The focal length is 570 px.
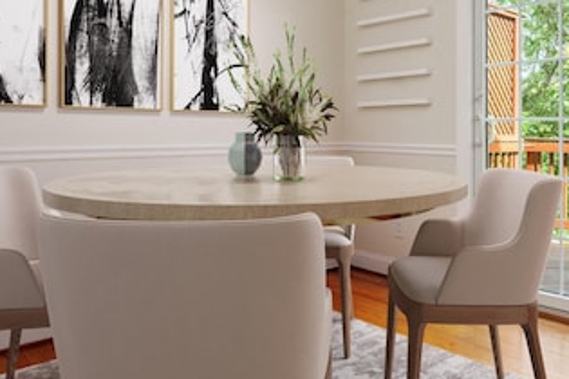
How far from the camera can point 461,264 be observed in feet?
5.10

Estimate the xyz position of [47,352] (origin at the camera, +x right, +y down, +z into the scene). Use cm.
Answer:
(-102, 70, 268)

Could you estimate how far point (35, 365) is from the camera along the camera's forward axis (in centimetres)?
254

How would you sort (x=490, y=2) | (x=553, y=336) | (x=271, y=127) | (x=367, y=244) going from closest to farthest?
(x=271, y=127) → (x=553, y=336) → (x=490, y=2) → (x=367, y=244)

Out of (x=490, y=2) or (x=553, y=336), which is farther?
(x=490, y=2)

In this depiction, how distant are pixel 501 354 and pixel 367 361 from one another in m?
0.54

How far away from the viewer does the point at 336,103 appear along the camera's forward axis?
4.06m

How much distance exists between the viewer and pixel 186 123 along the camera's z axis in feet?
10.6

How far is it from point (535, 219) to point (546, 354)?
1.22 meters

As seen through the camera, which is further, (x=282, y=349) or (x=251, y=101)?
(x=251, y=101)

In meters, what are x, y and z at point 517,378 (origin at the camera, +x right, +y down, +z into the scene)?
(0.91, 0.73, 2.19)

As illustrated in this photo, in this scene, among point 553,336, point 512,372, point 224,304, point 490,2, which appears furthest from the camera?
point 490,2

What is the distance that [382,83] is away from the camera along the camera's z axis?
3.75 meters

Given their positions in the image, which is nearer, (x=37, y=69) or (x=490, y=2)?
(x=37, y=69)

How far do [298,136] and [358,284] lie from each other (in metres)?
2.07

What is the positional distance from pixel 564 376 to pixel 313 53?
2481mm

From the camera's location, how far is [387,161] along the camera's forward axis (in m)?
3.78

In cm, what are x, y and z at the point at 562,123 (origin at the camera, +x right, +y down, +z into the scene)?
(148, -35, 284)

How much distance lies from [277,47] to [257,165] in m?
1.85

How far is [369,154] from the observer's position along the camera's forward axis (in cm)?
389

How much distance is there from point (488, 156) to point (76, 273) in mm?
2785

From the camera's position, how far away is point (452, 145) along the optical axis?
333 centimetres

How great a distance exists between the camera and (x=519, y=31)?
9.95 ft
